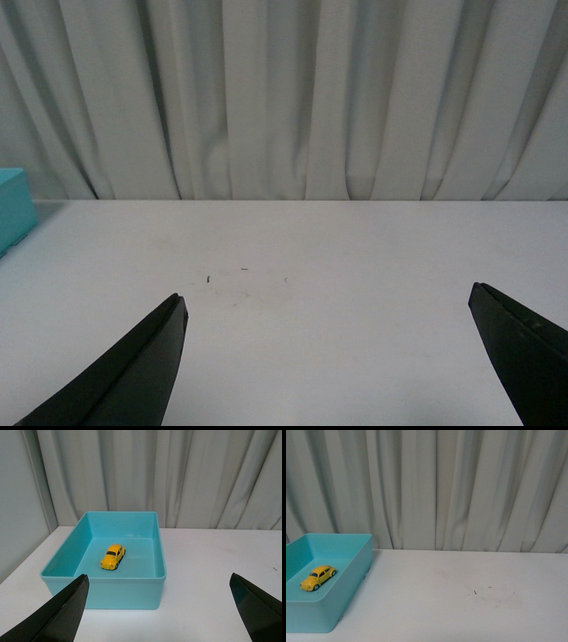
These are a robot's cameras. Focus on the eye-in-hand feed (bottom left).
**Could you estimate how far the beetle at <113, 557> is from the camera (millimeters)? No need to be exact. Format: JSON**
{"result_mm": 467}

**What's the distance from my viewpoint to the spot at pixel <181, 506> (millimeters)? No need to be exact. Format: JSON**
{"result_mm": 635}

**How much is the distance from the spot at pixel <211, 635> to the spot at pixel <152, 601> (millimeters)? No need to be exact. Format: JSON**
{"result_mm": 126}

